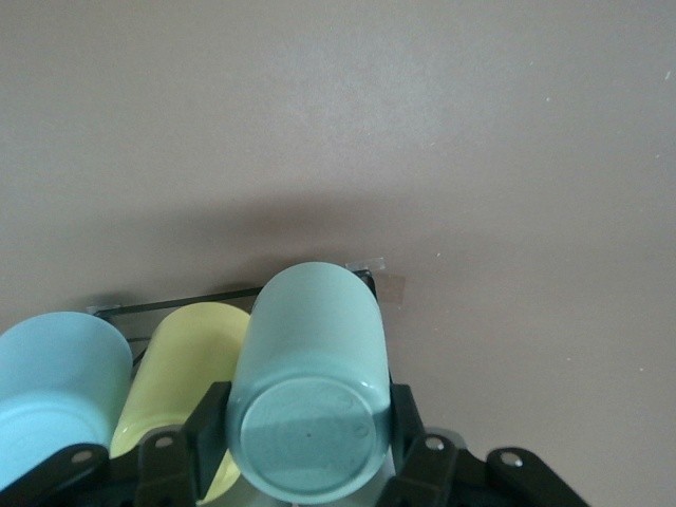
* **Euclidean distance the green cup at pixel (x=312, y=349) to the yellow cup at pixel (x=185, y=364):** 10 cm
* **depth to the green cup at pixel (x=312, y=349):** 14 cm
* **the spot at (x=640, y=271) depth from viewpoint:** 33 cm
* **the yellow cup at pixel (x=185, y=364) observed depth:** 20 cm
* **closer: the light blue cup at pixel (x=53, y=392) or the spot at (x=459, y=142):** the light blue cup at pixel (x=53, y=392)
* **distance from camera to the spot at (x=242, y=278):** 32 cm
